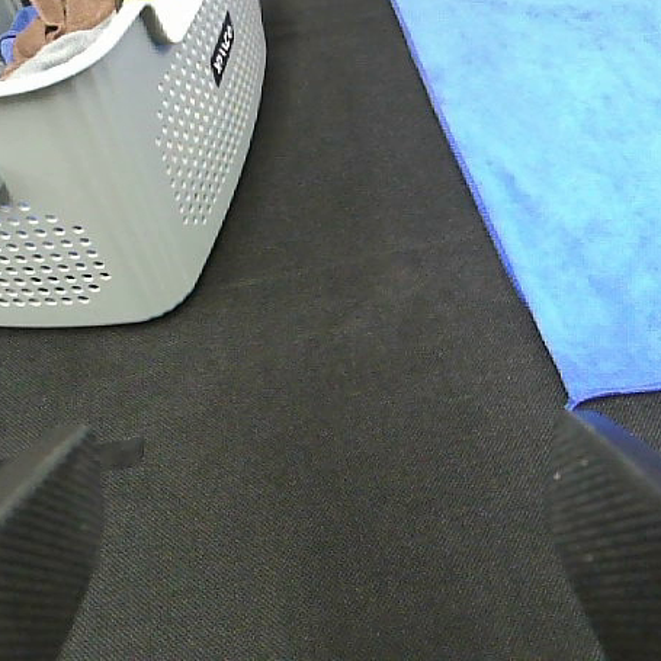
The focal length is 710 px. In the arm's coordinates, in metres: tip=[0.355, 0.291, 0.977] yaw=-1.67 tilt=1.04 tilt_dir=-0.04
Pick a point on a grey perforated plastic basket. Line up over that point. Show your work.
Grey perforated plastic basket: at (61, 182)
Spot straight below the gripper: below the image
Offset right in the image ≈ -0.133 m
Offset up in the image ≈ 0.204 m
Image right, in the arm's axes = (cos(yaw), sin(yaw)) = (cos(-1.67), sin(-1.67)) = (-0.099, -0.995)
Image up, in the arm's axes = (-sin(yaw), cos(yaw)) = (0.995, -0.099)
Move = offset right · image right + offset up · image up = -0.133 · (-0.099, -0.995) + 0.204 · (0.995, -0.099) = (0.216, 0.112) m
New position = tip + move = (0.355, 0.291) + (0.216, 0.112) = (0.571, 0.403) m
Distance to move = √(0.216² + 0.112²) = 0.243 m
Lined up before moving (within 0.02 m)? 0.243 ≥ 0.02, so no
